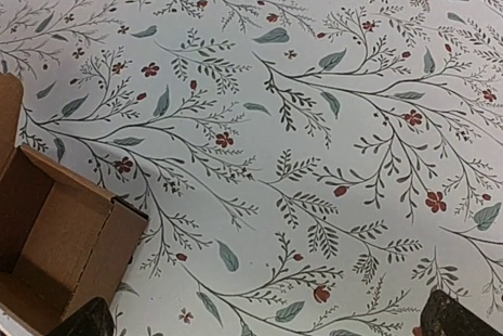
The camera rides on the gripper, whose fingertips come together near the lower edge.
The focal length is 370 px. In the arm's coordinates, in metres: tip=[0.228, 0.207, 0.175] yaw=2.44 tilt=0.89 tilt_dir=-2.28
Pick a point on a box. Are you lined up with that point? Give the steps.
Box: pixel (42, 237)
Spot straight below the gripper: (265, 308)
Gap right in the image ≈ -0.189 m
Gap up in the image ≈ 0.047 m
Image right, in the arm's axes = (cos(yaw), sin(yaw)) = (cos(2.44), sin(2.44)) = (-0.764, 0.645)
Image up, in the arm's axes = (-sin(yaw), cos(yaw)) = (-0.645, -0.764)
Move = gap right * image right + gap up * image up = -0.189 * (-0.764, 0.645) + 0.047 * (-0.645, -0.764) = (0.114, -0.158) m
Target = tip + move = (0.228, 0.207) + (0.114, -0.158) = (0.342, 0.049) m
Distance to move = sqrt(0.114^2 + (-0.158)^2) = 0.195 m
Lined up (within 0.02 m)? 0.195 >= 0.02, so no
